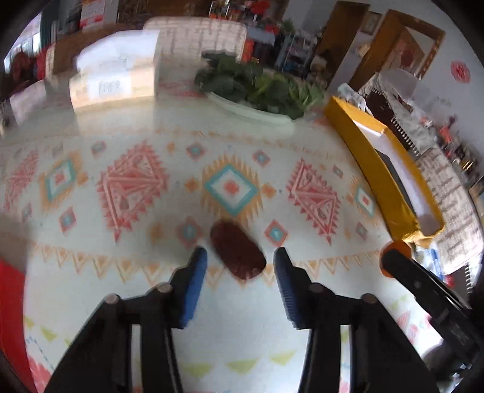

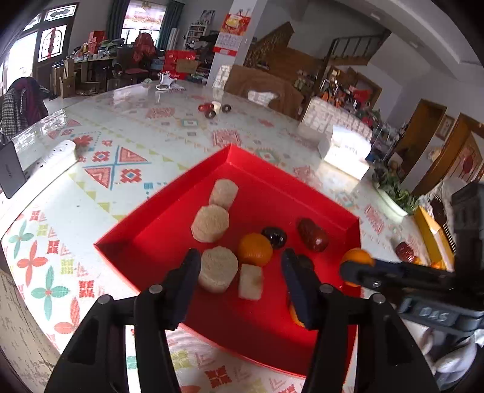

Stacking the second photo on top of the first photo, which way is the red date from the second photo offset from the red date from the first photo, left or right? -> right
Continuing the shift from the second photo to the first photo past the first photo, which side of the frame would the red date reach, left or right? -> left
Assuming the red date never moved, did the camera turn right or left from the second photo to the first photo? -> right
